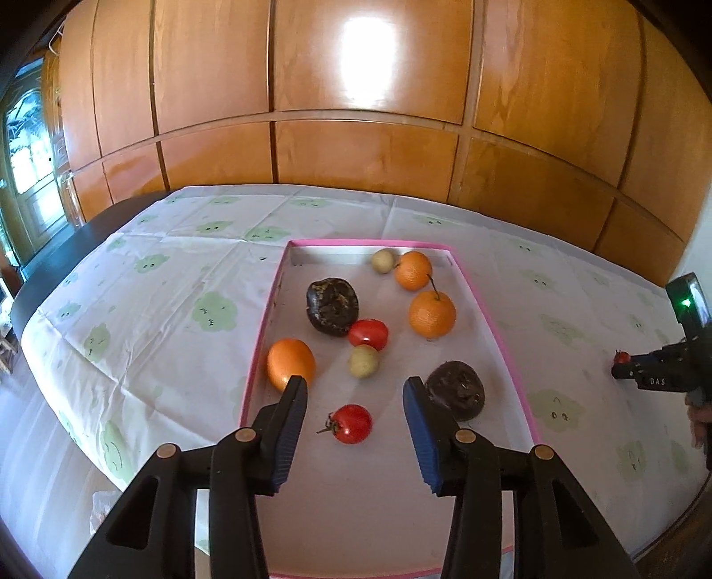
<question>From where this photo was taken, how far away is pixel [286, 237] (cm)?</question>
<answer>About 35.0 centimeters.</answer>
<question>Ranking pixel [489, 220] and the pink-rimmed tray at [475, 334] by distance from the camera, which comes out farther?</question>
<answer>Pixel [489, 220] is further away.</answer>
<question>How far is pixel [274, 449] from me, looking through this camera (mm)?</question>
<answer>71 millimeters from the camera.</answer>
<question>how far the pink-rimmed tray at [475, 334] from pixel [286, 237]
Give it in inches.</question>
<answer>About 10.3 inches.</answer>
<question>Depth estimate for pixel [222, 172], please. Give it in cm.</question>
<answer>Pixel [222, 172] sits about 54.2 centimeters away.</answer>
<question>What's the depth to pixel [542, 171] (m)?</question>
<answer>I'd estimate 0.388 meters.</answer>
